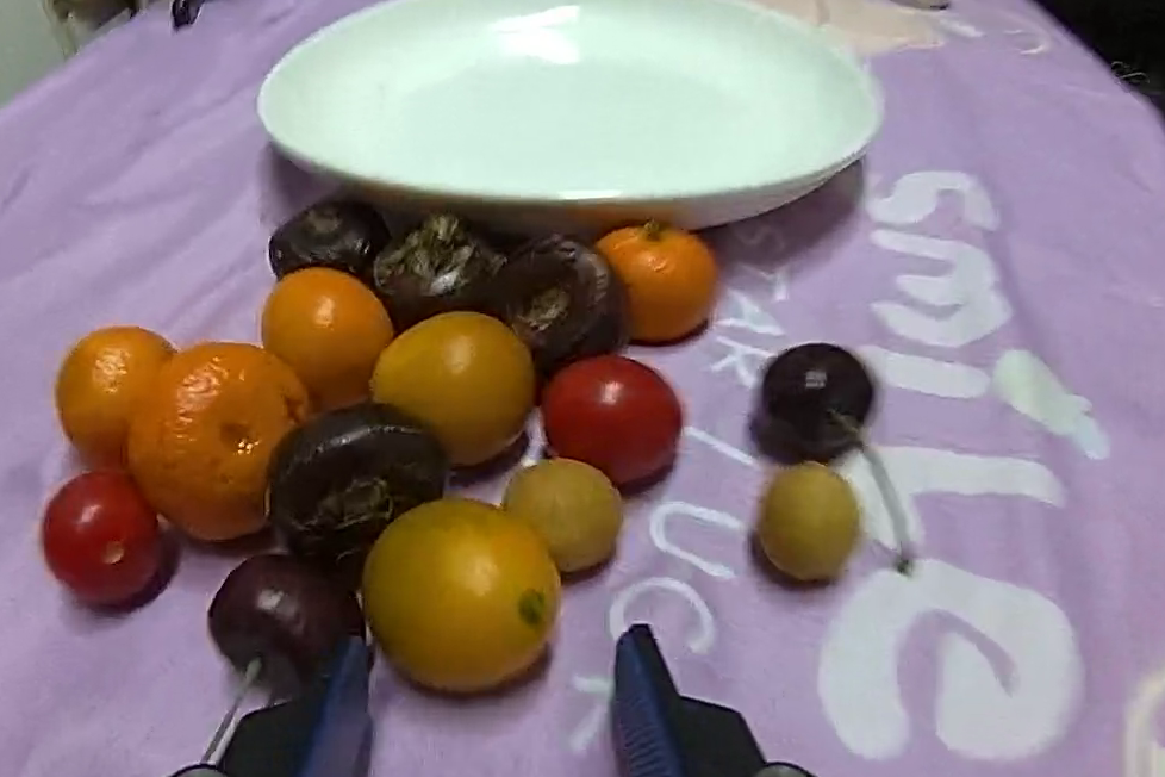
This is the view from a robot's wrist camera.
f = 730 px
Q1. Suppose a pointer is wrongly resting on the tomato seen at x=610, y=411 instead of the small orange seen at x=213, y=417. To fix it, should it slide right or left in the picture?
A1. Left.

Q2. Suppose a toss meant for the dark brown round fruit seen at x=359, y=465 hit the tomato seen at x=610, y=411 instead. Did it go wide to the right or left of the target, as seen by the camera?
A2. Right.

